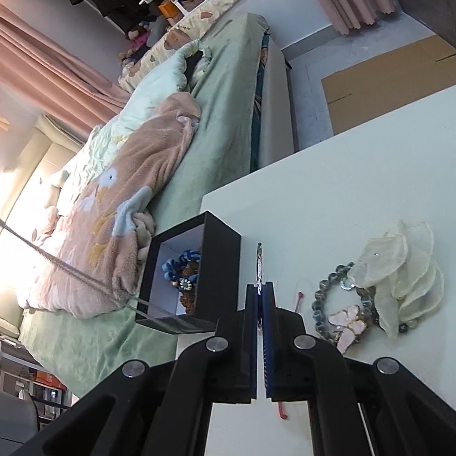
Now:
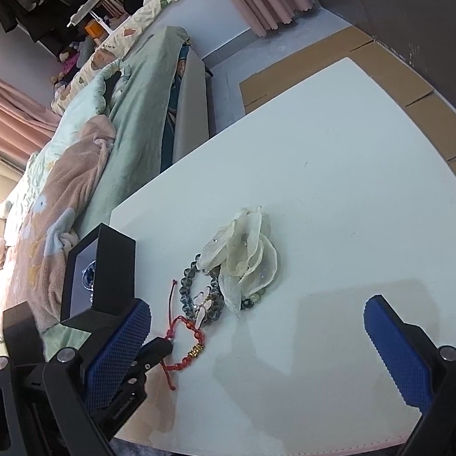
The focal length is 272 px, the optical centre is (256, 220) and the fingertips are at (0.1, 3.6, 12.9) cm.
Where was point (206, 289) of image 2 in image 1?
[351, 307]
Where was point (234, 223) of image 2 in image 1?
[404, 238]
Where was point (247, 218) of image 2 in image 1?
[407, 233]
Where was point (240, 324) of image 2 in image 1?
[393, 351]
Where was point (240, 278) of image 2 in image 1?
[401, 300]
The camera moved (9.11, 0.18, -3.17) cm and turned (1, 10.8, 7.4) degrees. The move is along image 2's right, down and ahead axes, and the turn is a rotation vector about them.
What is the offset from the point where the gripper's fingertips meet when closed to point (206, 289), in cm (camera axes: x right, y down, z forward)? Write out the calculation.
Same point in image 1: (351, 307)
Lens distortion: too large to triangulate
Depth by eye ≈ 24.7 cm
Right of the camera ≈ -4.8 cm
Down from the camera ≈ 6.4 cm
From the fingertips = (right, down, depth) - fingertips = (-4.8, 6.4, 24.7) - (0.1, 3.6, 12.9) = (-4.9, 2.8, 11.8) cm
Between the fingers? no
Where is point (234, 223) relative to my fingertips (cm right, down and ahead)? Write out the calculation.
Same point in image 1: (404, 238)
Lens distortion: too large to triangulate
Depth by eye ≈ 22.5 cm
Right of the camera = (x - centre x) · depth / focal length = (234 - 256) · 22.5 / 272 = -1.8 cm
Down from the camera = (y - centre y) · depth / focal length = (223 - 220) · 22.5 / 272 = 0.2 cm
From the fingertips = (right, down, depth) - fingertips = (-1.8, 0.2, 22.5) - (0.1, 3.6, 12.9) = (-1.9, -3.4, 9.6) cm
Between the fingers? no
